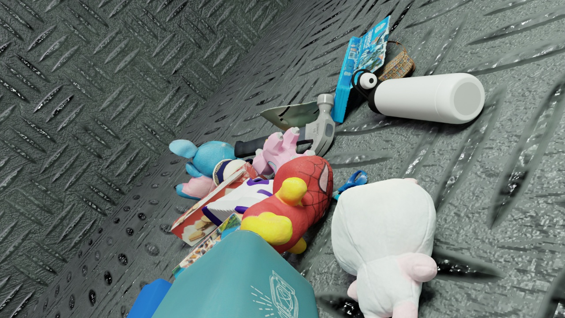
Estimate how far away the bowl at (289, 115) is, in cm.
98.1
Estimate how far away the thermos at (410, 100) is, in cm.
63.8
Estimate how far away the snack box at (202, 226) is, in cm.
97.5
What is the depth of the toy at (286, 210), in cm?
61.5
